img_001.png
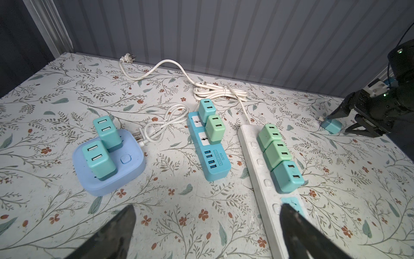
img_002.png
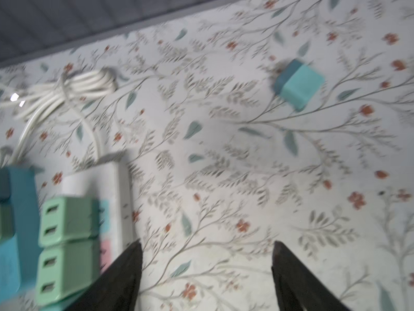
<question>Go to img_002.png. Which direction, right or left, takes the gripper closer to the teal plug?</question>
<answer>right</answer>
